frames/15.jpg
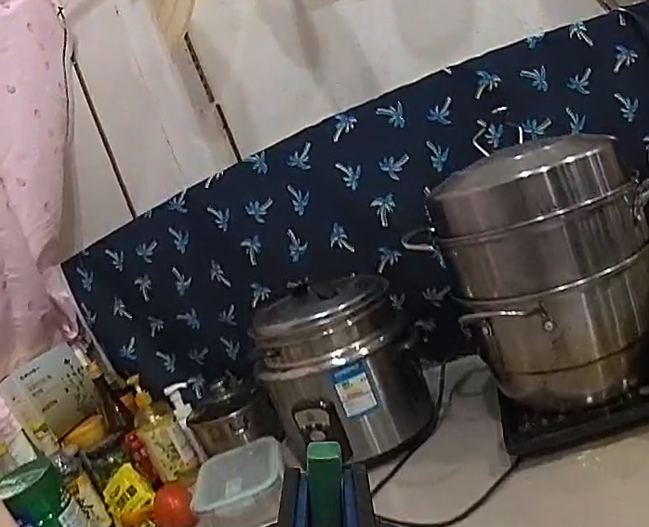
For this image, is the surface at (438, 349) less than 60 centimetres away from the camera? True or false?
false
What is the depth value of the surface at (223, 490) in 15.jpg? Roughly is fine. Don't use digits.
seventy-nine centimetres
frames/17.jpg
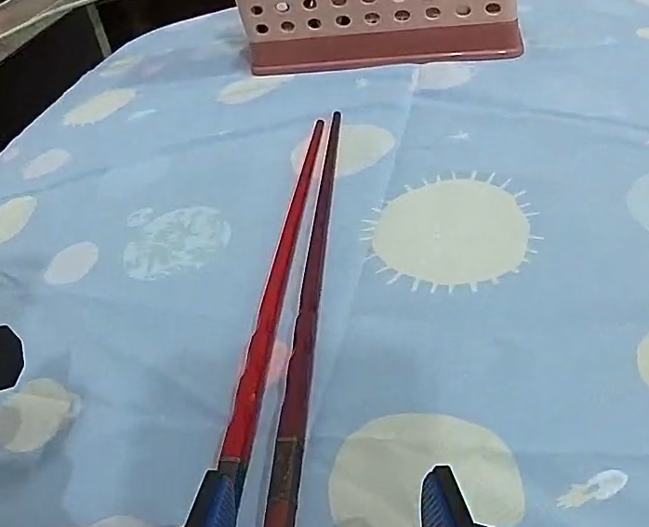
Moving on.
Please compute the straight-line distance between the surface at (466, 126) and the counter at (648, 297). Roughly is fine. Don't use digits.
thirteen centimetres
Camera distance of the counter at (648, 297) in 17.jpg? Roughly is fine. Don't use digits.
eighteen centimetres
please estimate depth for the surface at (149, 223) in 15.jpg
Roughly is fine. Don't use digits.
one hundred fourteen centimetres
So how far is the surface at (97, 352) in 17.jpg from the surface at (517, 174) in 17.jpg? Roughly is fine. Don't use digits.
nineteen centimetres
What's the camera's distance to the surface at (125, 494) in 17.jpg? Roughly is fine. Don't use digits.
sixteen centimetres
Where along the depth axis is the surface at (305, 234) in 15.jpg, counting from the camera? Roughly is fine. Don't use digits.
one hundred seven centimetres
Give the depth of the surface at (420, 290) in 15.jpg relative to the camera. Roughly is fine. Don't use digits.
one hundred six centimetres
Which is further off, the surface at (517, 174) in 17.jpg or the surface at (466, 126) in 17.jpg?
the surface at (466, 126) in 17.jpg
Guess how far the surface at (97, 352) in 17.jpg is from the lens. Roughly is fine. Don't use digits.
twenty-one centimetres
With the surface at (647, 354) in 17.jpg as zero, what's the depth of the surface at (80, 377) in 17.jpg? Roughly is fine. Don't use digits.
four centimetres
